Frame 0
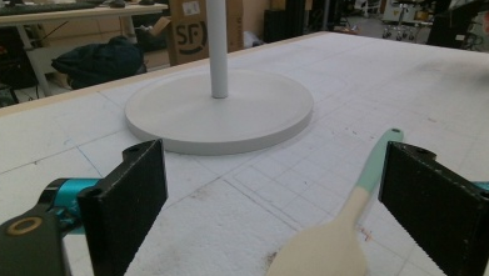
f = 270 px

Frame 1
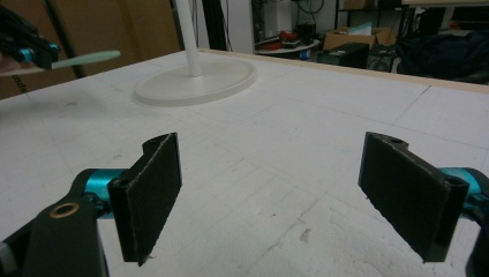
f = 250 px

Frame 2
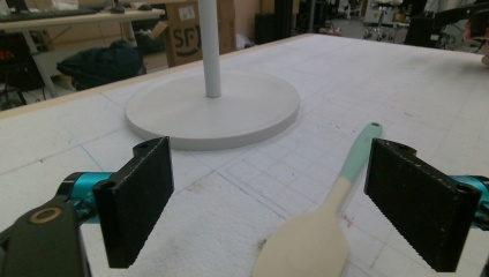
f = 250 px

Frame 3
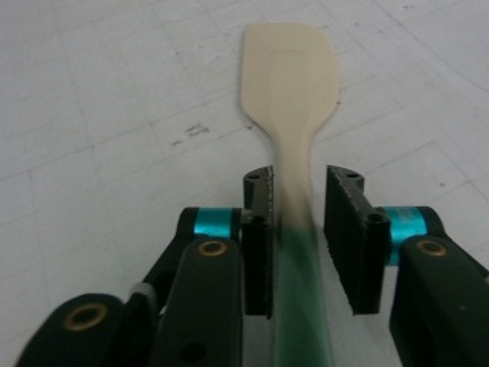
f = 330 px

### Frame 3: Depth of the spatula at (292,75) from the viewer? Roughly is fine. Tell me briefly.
That's 14 cm.

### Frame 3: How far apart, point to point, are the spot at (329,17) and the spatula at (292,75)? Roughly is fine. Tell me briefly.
The distance is about 5 cm.

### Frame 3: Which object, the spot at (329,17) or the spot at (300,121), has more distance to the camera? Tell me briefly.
The spot at (329,17) is deeper.

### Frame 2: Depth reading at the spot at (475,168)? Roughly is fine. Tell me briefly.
Its depth is about 20 cm.

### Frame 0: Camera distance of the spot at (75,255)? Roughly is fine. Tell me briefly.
Estimated at 14 cm.

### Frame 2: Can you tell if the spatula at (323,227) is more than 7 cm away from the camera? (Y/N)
Y

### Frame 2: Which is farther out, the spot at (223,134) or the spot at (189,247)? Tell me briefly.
the spot at (223,134)

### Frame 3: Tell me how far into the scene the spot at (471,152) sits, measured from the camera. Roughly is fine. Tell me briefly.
About 12 cm from the camera.

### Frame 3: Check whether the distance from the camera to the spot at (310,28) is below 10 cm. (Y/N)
N

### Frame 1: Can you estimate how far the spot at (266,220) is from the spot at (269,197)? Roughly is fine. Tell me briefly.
Around 2 cm.

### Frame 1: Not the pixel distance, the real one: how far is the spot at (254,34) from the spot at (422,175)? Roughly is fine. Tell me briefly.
That's roughly 287 cm.

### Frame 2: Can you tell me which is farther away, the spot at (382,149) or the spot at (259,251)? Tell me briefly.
The spot at (259,251) lies farther out.

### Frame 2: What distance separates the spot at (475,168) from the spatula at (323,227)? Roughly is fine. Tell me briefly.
My estimate is 15 cm.

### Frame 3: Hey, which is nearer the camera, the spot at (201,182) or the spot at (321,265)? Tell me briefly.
Closer: the spot at (321,265)

